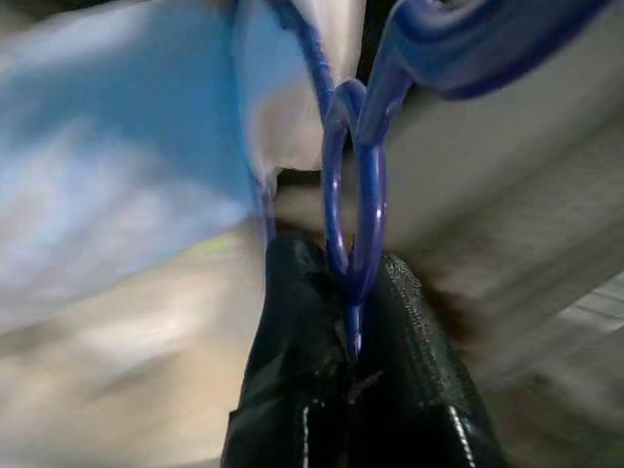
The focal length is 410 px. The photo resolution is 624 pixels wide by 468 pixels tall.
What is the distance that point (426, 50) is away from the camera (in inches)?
2.40

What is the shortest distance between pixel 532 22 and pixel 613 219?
1021 millimetres

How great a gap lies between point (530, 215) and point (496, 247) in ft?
0.312

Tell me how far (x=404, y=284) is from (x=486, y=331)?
3.125 feet

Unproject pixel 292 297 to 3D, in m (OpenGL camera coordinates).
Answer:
(-0.003, -0.010, -0.067)

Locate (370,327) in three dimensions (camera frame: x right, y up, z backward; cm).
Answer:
(1.0, -1.5, -6.7)

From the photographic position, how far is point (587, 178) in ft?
2.795

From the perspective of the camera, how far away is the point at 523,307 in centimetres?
91.0

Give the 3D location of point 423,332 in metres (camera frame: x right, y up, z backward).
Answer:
(0.018, -0.016, -0.065)

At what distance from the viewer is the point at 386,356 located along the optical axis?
6.3cm

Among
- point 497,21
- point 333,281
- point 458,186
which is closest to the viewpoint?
point 497,21

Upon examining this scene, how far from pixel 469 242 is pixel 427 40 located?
882mm

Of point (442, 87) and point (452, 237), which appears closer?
point (442, 87)

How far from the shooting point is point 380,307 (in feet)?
0.223

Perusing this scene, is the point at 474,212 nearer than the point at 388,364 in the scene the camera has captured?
No

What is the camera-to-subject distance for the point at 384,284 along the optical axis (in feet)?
0.236

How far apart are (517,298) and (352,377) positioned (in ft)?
3.152

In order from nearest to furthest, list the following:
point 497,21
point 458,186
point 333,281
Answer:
1. point 497,21
2. point 333,281
3. point 458,186

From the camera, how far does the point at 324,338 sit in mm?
60

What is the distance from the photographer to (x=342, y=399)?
6.0 cm

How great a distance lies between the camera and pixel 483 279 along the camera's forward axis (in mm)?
899

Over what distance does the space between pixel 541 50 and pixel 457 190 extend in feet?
2.783

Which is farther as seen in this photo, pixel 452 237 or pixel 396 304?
pixel 452 237
